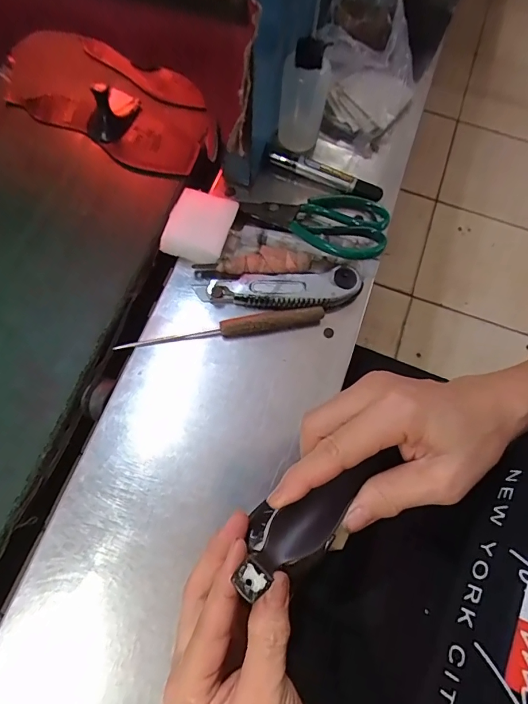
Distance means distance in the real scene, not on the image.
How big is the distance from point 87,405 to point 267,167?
325 millimetres

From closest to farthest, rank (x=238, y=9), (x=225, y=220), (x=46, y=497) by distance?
(x=238, y=9), (x=46, y=497), (x=225, y=220)

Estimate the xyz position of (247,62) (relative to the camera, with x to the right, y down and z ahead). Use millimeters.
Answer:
(-13, -230, 333)

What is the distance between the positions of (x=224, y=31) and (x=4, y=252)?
31.8 centimetres

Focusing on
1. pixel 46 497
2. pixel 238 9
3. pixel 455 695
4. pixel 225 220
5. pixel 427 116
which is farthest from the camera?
pixel 427 116

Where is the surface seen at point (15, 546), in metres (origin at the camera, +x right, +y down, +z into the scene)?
(-0.213, 0.167, 0.358)

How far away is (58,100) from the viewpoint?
52.0 centimetres

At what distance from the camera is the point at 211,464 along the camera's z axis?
368 mm

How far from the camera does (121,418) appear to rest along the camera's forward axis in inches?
14.70

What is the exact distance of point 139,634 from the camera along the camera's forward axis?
32.0 centimetres

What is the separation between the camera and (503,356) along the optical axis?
4.097ft

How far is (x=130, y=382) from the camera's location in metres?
0.388

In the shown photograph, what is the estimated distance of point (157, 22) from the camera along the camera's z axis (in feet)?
1.097

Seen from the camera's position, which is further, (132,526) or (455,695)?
(132,526)

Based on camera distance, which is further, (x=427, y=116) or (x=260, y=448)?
(x=427, y=116)

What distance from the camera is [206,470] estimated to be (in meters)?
0.365

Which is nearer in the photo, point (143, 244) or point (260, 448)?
point (260, 448)

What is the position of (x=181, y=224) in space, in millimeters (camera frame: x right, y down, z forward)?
(-83, -128, 421)

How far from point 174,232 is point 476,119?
1.603 m

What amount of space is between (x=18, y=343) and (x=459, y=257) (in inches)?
52.14

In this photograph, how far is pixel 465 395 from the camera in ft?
0.805

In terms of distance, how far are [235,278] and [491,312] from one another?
44.35 inches

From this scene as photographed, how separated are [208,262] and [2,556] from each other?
318 millimetres
